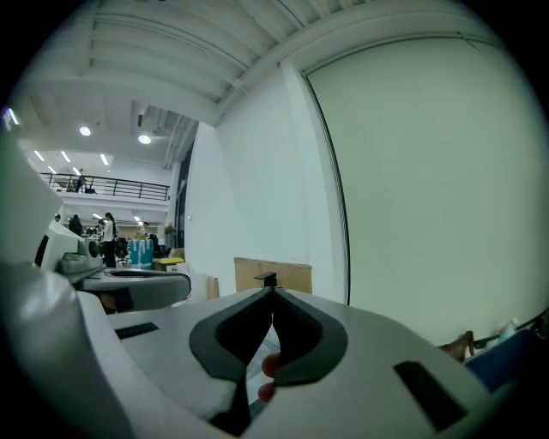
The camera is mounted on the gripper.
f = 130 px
Out of the spot at x=361, y=278 and the spot at x=189, y=259, the one further from the camera is the spot at x=189, y=259.
The range from the camera to the faucet at x=270, y=279 is 0.53 m.
The z-distance from the camera to the spot at x=180, y=256 is 2.06 m.
The spot at x=165, y=253 is at a depth of 3.34 m.
Between the spot at x=224, y=206 and the spot at x=154, y=236, the one that comes first in depth is the spot at x=224, y=206.
The camera sees the spot at x=359, y=213 at a depth of 0.60 m.
As the crow flies, the faucet at x=270, y=279 to the spot at x=361, y=278 is 0.46 m.
